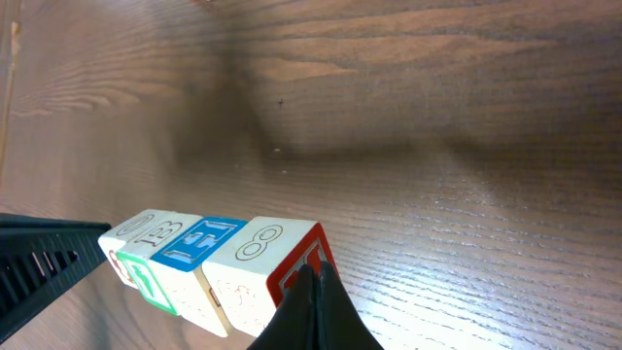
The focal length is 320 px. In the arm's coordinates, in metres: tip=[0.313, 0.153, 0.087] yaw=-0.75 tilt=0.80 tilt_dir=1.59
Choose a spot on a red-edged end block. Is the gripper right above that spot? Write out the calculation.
Red-edged end block: pixel (259, 246)
Where the gripper would land: (410, 254)
Gap right in the picture ~ -0.018 m
Gap up in the picture ~ 0.012 m
Picture right, in the arm's axes = (cos(yaw), sin(yaw)) = (cos(-0.75), sin(-0.75)) = (0.732, -0.682)
Picture up, in the arm's axes = (-sin(yaw), cos(yaw)) = (0.682, 0.732)
Move = gap right * picture right + gap up * picture up = -0.018 * (0.732, -0.682) + 0.012 * (0.682, 0.732) = (-0.005, 0.021) m
New position = tip + move = (0.313, 0.153) + (-0.005, 0.021) = (0.308, 0.174) m
Distance to move = sqrt((-0.005)**2 + 0.021**2) = 0.022 m
Lined up (within 0.02 m)? 0.022 >= 0.02, so no
